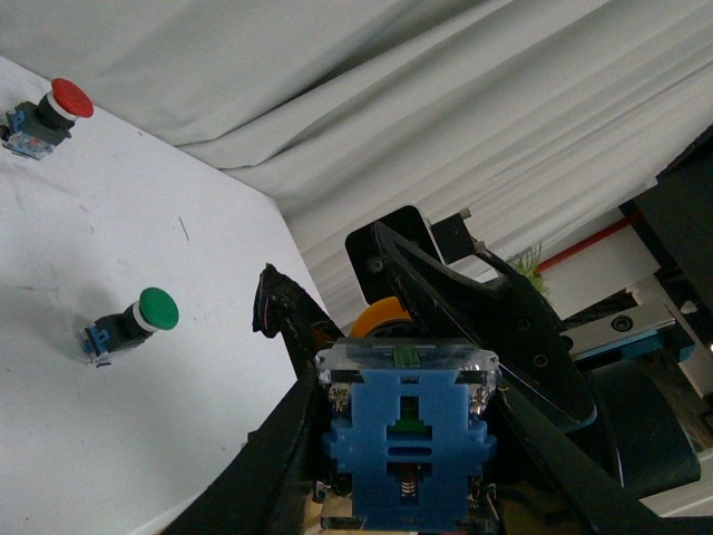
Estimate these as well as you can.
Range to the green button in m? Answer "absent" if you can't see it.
The green button sits about 0.347 m away.
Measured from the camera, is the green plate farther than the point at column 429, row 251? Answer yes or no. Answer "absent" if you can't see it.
absent
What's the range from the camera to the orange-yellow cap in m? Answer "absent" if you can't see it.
It's 0.158 m away.
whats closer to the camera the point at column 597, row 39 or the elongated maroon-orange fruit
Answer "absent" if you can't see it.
absent
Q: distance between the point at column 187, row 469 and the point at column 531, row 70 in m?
Around 0.874 m, point to point.
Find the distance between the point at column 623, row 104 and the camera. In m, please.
About 1.170 m.
